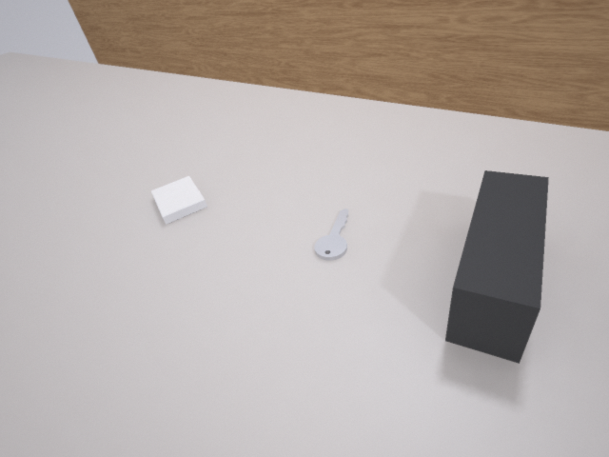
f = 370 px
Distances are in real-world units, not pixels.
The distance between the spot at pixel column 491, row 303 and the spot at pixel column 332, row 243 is 11.8 cm.
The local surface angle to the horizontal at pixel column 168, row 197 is 0 degrees.
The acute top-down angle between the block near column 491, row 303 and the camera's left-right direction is 63 degrees.
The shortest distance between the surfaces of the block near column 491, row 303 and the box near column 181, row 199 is 21.1 cm.
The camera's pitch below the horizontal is 39 degrees.
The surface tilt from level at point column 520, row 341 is 90 degrees.
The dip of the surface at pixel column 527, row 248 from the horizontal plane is 0 degrees.
